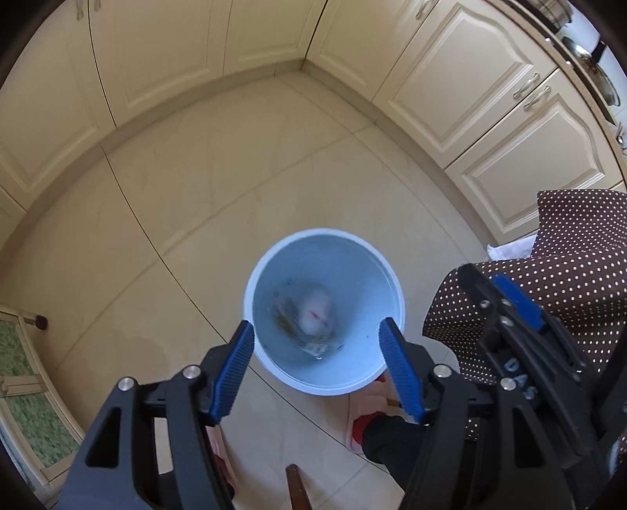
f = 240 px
Q: Distance of the round light-blue bin at (270, 259) relative to the spot at pixel (158, 280)?
A: 364 mm
Q: In this picture, how far from the camera is the spot at pixel (273, 268)?
A: 367 mm
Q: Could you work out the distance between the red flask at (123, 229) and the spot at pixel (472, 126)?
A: not found
